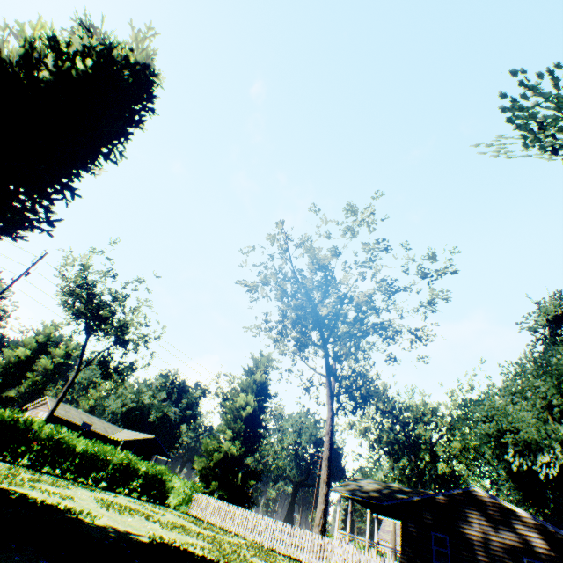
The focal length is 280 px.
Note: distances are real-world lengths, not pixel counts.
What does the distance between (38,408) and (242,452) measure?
41.8m

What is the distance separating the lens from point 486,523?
738 inches

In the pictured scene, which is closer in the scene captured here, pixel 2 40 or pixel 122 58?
pixel 2 40

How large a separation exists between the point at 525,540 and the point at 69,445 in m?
28.9

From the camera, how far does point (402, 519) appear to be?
68.8 feet

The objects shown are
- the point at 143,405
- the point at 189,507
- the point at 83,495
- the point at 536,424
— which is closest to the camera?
the point at 83,495

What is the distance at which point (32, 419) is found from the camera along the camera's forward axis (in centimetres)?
1638

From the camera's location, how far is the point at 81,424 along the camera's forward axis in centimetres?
4469

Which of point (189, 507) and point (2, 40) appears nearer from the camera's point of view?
point (2, 40)

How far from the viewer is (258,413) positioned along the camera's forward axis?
29375 millimetres

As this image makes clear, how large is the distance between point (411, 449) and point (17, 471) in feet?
143

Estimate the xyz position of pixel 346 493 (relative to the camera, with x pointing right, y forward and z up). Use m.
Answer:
(5.37, 23.39, -17.58)

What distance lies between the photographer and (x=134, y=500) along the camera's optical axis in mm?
17688

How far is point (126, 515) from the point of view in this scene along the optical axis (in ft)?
37.0

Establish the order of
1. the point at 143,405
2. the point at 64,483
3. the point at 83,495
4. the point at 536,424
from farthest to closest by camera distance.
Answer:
1. the point at 143,405
2. the point at 536,424
3. the point at 64,483
4. the point at 83,495

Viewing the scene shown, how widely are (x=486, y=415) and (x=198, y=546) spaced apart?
27.4 meters

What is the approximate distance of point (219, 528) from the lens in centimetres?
1802

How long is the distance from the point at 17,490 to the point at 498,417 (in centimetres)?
3263

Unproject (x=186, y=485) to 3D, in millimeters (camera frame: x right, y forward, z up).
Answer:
(-6961, 20531, -14853)

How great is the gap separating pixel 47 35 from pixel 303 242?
18878 millimetres

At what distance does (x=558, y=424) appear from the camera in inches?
933

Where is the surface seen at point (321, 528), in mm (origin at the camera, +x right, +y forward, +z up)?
(2353, 16547, -14504)

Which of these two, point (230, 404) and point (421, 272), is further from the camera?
point (230, 404)
